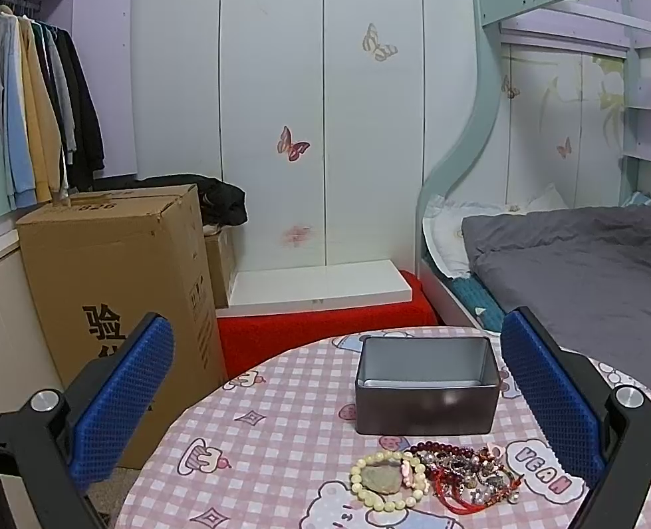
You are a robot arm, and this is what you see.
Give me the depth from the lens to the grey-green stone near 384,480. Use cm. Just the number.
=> 33.8
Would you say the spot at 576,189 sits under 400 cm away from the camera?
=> Yes
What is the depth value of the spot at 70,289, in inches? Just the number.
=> 34.6
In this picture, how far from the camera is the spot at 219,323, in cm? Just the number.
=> 133.6
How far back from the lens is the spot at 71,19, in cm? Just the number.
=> 112.7
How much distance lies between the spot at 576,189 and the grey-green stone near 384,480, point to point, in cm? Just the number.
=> 180.9
